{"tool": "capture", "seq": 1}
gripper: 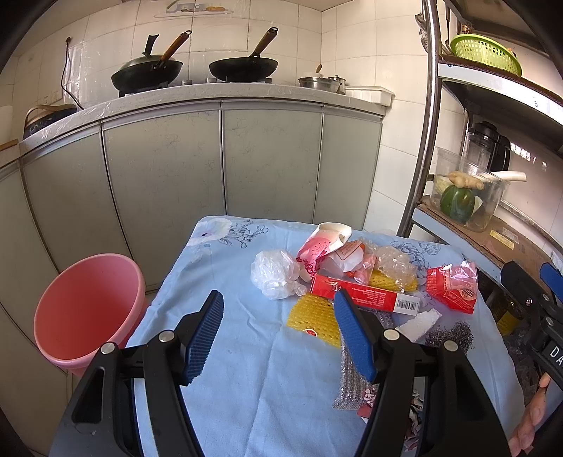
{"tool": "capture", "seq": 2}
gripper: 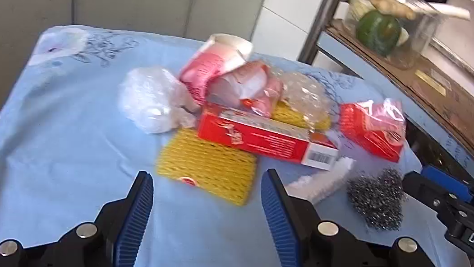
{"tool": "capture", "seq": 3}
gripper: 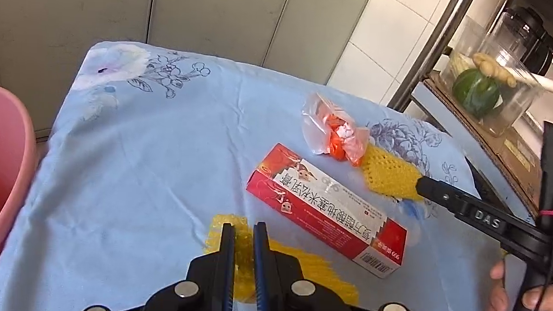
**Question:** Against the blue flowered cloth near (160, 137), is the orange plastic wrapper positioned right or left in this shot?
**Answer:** right

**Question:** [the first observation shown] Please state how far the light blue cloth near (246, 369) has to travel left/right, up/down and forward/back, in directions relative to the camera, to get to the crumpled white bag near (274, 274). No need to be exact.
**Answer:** 1 inch to the right / 3 inches up / 2 inches forward

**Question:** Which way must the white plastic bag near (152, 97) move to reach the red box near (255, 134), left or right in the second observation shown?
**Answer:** right

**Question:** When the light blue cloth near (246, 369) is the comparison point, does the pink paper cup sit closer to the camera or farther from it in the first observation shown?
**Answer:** farther

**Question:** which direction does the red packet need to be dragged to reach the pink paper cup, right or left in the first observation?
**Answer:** left

